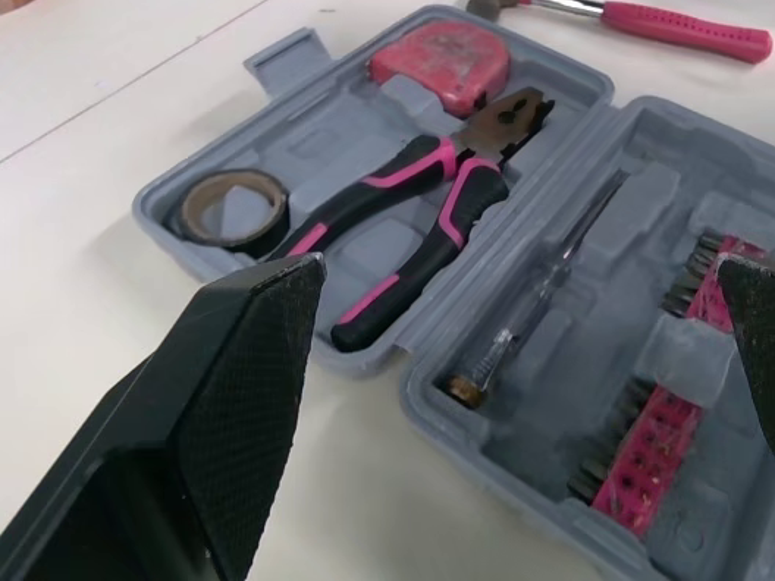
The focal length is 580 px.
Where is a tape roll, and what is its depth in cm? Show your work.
Position in the image: (210, 191)
Opposite edges: (184, 196), (288, 222)
Apparent size = sqrt((288 - 184)**2 + (222 - 196)**2) = 107 px
True size ~ 4.4 cm
Distance from the camera = focal length * true size / apparent size = 580 * 4.4 / 107 = 23.9 cm
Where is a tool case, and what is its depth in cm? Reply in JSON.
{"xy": [699, 176], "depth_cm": 26.2}
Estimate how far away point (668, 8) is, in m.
0.383
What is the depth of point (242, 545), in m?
0.069
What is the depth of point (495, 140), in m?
0.260
